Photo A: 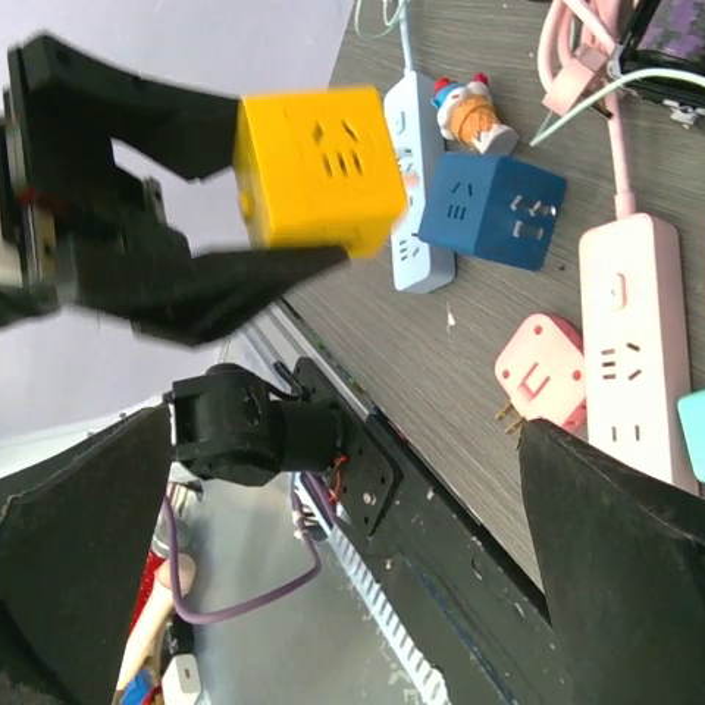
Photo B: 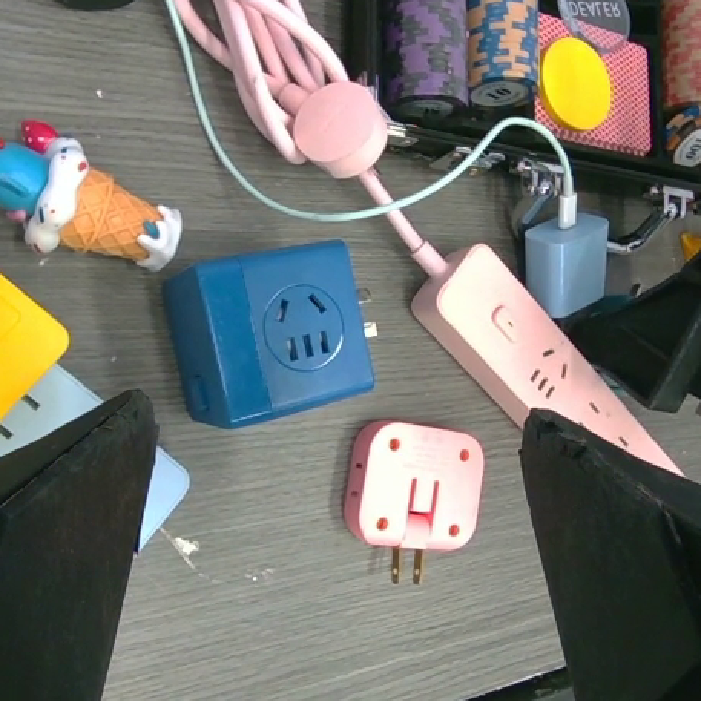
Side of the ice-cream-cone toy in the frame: left.
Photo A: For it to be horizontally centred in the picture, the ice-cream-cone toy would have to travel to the left.
